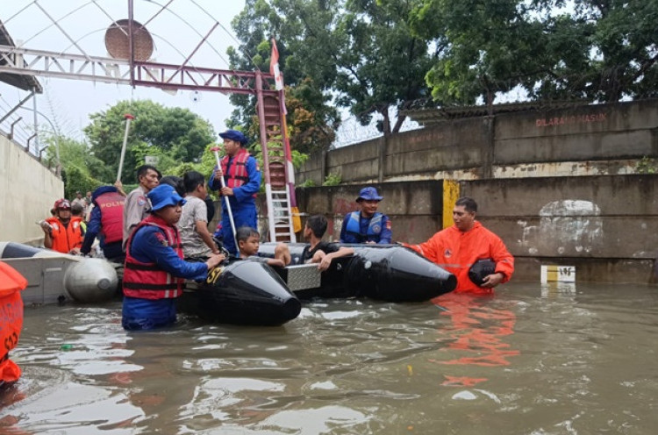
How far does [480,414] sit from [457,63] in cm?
1165

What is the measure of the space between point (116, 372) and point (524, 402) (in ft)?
7.66

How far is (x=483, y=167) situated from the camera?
11758 millimetres

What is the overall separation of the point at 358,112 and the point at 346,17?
3.31 m

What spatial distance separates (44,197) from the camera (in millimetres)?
16438

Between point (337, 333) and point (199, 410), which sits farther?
point (337, 333)

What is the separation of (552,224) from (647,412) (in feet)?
19.5

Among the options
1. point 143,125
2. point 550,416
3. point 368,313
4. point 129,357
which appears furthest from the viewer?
point 143,125

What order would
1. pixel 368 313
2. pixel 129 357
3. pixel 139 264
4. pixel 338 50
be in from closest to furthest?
pixel 129 357 → pixel 139 264 → pixel 368 313 → pixel 338 50

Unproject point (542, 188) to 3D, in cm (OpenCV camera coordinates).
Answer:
(311, -42, 823)

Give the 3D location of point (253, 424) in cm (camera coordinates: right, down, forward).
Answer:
(-33, 91, 248)

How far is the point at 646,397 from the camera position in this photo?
2.77 m

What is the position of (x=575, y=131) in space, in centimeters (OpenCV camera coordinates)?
(469, -162, 1072)

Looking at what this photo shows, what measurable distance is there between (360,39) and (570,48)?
9547mm

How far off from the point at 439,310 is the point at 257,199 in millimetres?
8925

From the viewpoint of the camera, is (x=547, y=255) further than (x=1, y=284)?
Yes

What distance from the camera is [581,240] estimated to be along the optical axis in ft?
26.3

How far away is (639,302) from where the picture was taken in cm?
604

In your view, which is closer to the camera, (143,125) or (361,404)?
(361,404)

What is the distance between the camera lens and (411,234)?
30.7 feet

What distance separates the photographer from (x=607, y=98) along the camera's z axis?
12.9 metres

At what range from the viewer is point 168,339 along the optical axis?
4344 mm

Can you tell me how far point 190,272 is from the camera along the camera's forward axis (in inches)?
179
